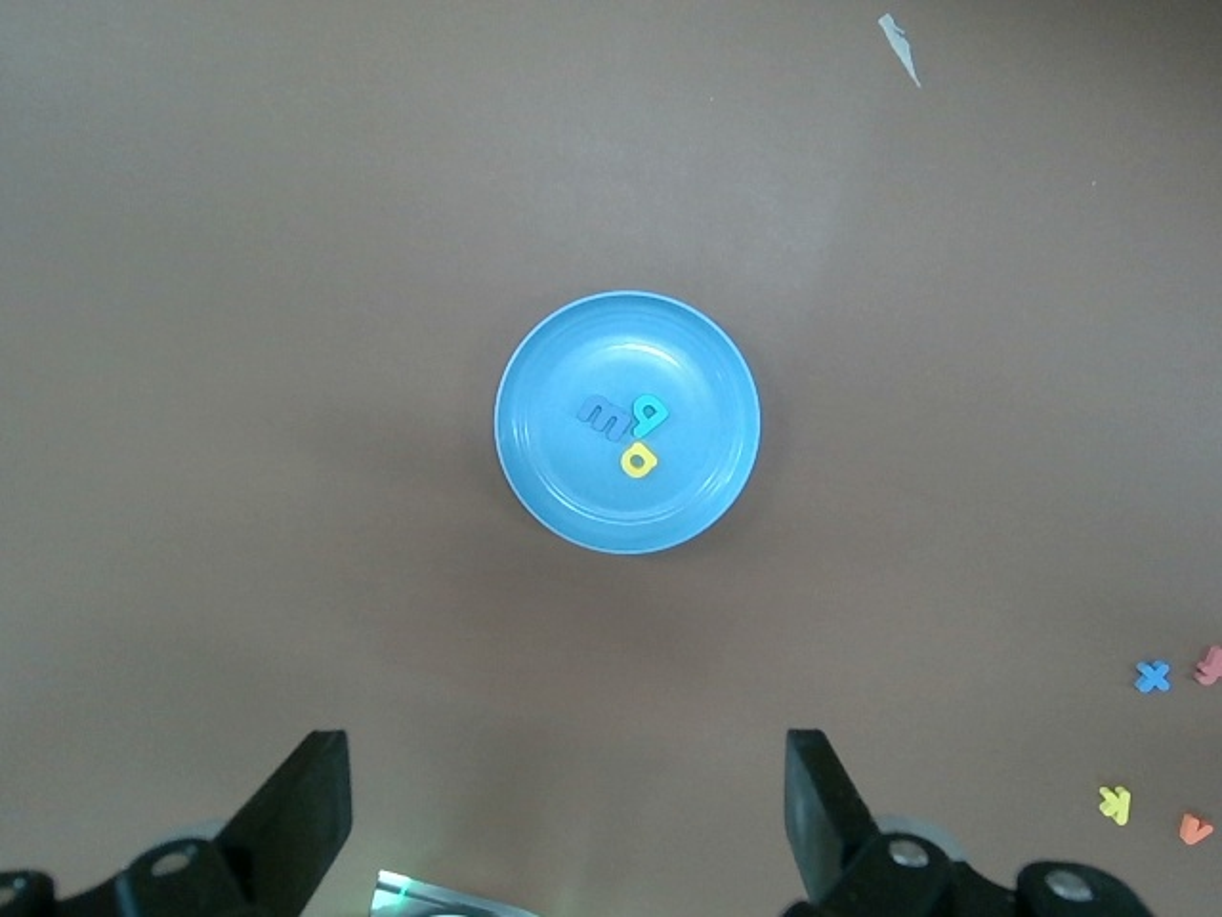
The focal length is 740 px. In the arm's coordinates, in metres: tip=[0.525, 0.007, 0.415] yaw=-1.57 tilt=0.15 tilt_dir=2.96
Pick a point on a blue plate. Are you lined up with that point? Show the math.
Blue plate: pixel (625, 400)
Where the gripper would land: (617, 420)
Error right in the image: about 0.007 m
Error up in the image: about 0.015 m
Image right, in the arm's axes = (cos(yaw), sin(yaw)) = (cos(-1.57), sin(-1.57)) = (0.001, -1.000)
Image up, in the arm's axes = (-sin(yaw), cos(yaw)) = (1.000, 0.001)
Move = error right * image right + error up * image up = 0.007 * (0.001, -1.000) + 0.015 * (1.000, 0.001) = (0.015, -0.007) m
Goal = tip + move = (0.525, 0.007) + (0.015, -0.007) = (0.540, 0.000) m
Distance to move = sqrt(0.015^2 + (-0.007)^2) = 0.017 m
Lined up (within 0.02 m)? 0.017 < 0.02, so yes
